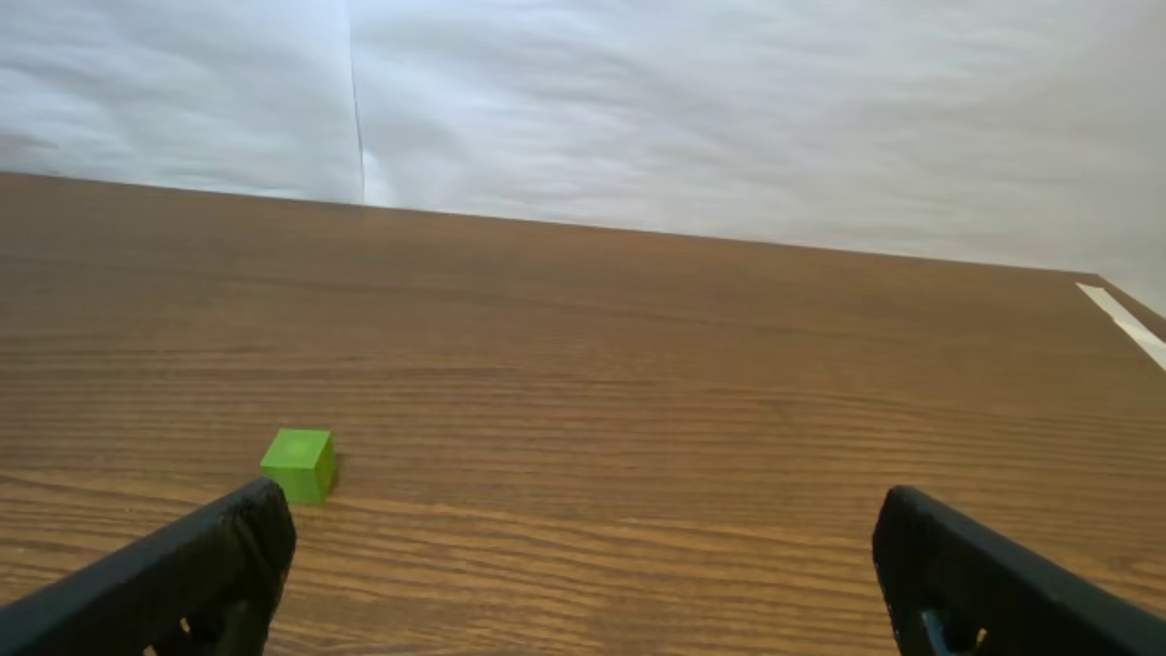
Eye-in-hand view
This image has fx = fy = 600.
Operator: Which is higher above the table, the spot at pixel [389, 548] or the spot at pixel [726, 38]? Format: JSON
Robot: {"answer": "spot at pixel [726, 38]"}
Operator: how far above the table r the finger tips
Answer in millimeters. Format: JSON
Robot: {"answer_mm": 171}
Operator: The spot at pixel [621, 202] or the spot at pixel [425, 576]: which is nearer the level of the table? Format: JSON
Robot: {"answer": "spot at pixel [425, 576]"}
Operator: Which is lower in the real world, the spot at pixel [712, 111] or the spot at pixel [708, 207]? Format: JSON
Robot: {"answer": "spot at pixel [708, 207]"}
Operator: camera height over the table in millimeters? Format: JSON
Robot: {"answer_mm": 250}
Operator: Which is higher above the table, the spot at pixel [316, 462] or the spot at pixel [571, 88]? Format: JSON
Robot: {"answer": "spot at pixel [571, 88]"}
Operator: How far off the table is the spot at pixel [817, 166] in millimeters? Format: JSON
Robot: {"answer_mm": 89}
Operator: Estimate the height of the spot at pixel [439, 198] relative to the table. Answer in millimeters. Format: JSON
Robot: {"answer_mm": 16}
